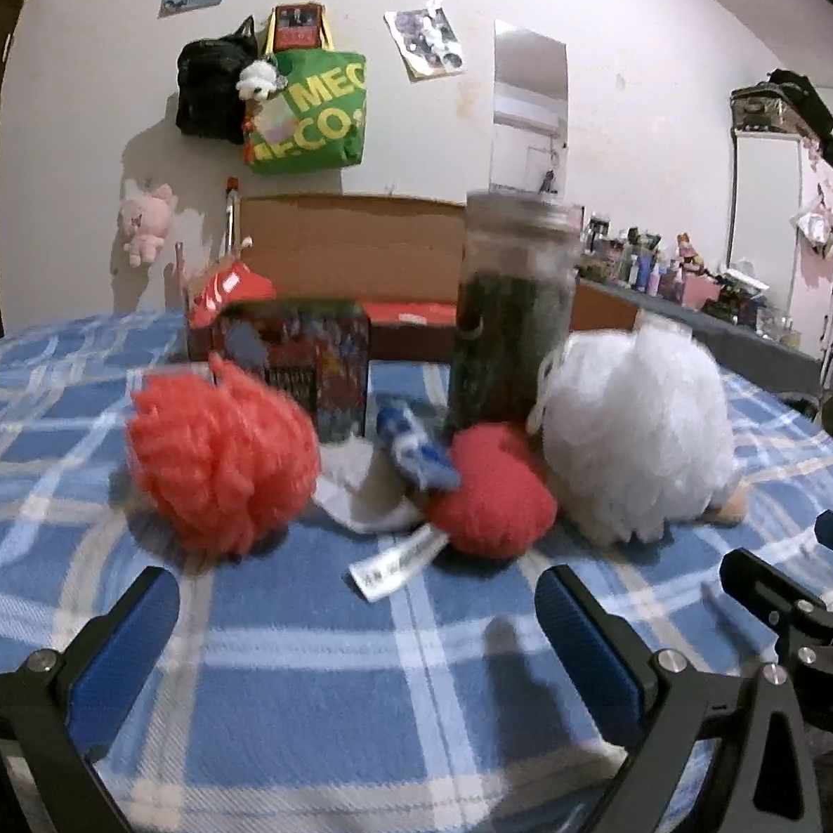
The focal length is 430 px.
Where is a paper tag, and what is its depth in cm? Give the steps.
Pixel: (395, 567)
Edge pixels: (355, 588), (448, 538)
Apparent size = √((448 − 355)² + (588 − 538)²) = 106 px
Real size ≈ 3.5 cm
Depth = focal length × real size / apparent size = 430 × 3.5 / 106 = 14.2 cm
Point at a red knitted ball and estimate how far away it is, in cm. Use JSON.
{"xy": [493, 489], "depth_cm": 13.6}
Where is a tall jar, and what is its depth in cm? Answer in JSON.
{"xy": [514, 310], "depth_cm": 17.6}
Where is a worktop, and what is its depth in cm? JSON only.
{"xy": [286, 718], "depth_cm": 8.8}
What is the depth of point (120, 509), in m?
0.151
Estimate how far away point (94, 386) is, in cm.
26.1
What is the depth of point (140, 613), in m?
0.083
